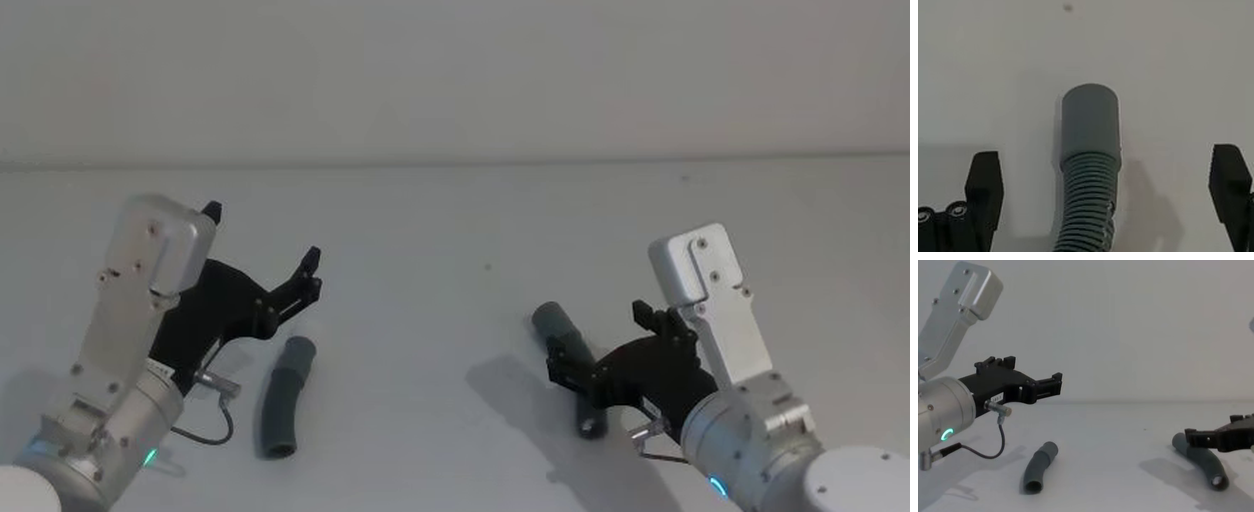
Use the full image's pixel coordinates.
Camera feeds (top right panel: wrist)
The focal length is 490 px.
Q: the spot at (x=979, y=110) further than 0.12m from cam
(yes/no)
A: Yes.
